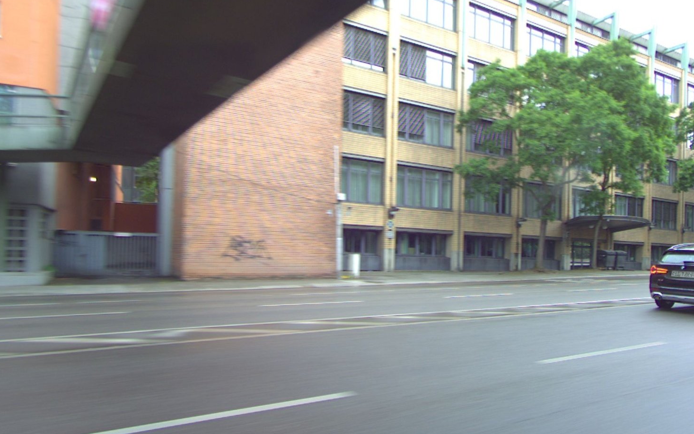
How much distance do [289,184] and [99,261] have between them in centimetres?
943

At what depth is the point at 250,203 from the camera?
21.2 meters

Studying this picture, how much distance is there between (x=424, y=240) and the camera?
1299 inches

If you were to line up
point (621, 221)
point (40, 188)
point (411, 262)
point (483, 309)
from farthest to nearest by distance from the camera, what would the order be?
point (621, 221) → point (411, 262) → point (40, 188) → point (483, 309)

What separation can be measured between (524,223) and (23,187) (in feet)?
106

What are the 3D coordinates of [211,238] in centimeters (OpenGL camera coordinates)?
(-589, -91, -2028)

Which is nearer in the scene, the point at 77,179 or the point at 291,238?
the point at 291,238

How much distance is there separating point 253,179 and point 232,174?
39.6 inches

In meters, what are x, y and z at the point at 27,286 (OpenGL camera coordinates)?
(-10.97, -2.28, -15.92)

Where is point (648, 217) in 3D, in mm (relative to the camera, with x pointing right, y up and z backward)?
(29560, -28, -45574)

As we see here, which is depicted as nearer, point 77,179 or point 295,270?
point 295,270

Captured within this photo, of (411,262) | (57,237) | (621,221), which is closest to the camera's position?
(57,237)

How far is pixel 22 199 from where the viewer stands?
18.0 metres

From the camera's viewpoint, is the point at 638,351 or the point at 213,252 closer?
the point at 638,351

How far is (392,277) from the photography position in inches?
914

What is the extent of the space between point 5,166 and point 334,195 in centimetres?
1333

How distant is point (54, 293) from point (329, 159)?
1309 cm

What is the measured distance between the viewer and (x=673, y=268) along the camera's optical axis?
10537 millimetres

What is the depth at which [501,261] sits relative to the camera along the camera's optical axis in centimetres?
3561

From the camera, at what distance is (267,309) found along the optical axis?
1022cm

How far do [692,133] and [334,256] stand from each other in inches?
1455

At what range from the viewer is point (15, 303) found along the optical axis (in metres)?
11.3

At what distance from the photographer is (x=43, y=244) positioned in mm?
19667
